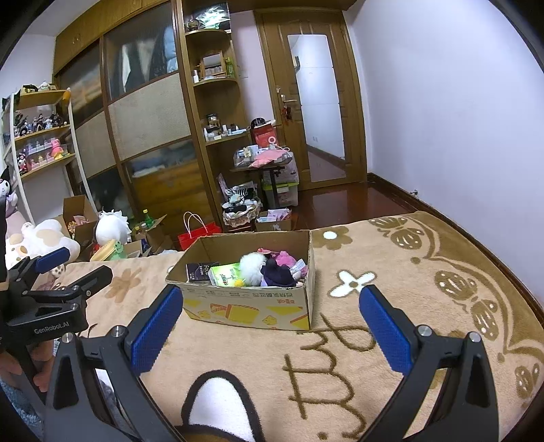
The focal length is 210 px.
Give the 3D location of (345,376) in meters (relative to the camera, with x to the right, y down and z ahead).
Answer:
(0.104, 0.209, 0.223)

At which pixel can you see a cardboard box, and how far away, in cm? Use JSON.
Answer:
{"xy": [245, 306], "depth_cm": 30.3}

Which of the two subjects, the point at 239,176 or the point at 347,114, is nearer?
the point at 239,176

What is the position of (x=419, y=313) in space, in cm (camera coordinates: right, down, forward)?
(24.7, 14.6, 26.5)

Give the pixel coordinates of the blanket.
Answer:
(371, 343)

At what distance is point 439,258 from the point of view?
356mm

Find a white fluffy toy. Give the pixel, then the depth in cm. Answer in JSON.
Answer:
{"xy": [252, 267], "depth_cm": 32.1}

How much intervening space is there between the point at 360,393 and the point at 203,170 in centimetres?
142.9

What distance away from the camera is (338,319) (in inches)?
12.28

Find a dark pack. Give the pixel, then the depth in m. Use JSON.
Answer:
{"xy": [199, 272], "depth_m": 0.349}

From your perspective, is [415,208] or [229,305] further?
[415,208]

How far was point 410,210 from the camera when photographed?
1.44m

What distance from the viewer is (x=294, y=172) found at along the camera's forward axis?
163.8cm

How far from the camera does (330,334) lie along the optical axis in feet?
0.95

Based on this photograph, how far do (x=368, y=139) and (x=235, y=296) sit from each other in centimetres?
218.0

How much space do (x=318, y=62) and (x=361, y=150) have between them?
1031 millimetres

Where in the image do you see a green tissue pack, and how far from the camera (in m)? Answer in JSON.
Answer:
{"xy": [226, 275], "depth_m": 0.328}

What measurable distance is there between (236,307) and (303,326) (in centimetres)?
11.1

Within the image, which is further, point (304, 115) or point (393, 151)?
point (304, 115)

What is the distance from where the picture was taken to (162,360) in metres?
0.28

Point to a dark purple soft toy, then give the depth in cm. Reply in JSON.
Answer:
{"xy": [277, 274], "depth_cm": 26.7}

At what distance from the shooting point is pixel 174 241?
1596 millimetres

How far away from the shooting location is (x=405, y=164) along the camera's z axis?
142.8 cm
